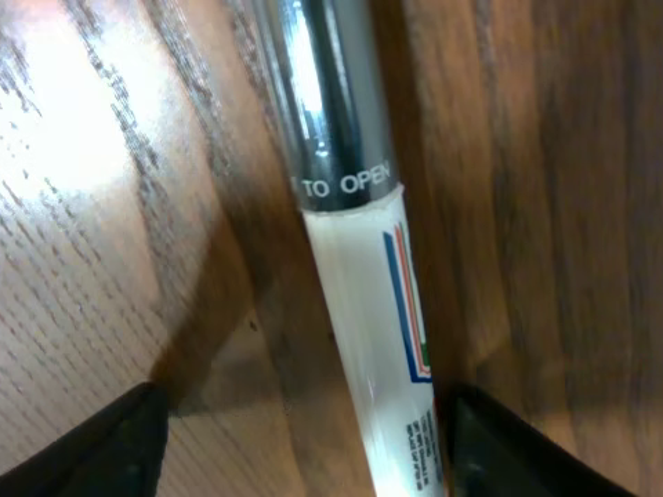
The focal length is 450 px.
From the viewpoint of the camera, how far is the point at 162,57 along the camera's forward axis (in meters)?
0.06

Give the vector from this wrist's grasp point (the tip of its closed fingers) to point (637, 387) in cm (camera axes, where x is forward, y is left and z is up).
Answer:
(0.3, -7.1, 0.5)

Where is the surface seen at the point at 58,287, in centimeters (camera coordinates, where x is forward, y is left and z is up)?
(8.2, 5.2, -0.8)

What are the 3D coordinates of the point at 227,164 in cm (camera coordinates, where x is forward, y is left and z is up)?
(7.2, 1.7, 1.4)

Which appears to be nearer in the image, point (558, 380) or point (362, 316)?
point (362, 316)

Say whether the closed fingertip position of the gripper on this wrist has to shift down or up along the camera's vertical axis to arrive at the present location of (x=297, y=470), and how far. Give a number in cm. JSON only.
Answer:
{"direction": "down", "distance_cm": 2.0}

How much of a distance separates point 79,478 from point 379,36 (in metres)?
0.08

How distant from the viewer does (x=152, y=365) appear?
0.300 ft

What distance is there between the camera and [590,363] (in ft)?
0.31

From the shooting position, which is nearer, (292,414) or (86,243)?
(86,243)

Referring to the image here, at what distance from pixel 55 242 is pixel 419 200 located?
0.213 feet

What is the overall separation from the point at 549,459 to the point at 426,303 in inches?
1.24

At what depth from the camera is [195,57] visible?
6.5 cm

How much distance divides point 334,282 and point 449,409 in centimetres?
4.7

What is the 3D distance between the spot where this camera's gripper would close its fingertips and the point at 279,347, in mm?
15

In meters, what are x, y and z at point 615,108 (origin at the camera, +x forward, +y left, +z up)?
(0.071, -0.043, 0.021)

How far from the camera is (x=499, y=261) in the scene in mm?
82

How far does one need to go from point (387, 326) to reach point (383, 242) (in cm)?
1.5

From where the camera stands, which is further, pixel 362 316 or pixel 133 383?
pixel 133 383

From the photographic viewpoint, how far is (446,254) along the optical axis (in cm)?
8.1

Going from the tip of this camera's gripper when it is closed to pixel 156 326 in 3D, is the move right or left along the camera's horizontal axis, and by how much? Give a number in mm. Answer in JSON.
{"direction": "left", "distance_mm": 28}

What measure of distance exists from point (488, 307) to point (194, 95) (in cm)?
6.4

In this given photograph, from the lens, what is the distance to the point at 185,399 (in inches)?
3.78

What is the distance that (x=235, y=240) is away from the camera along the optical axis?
0.08 metres

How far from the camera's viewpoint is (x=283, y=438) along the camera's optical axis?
10.2 centimetres
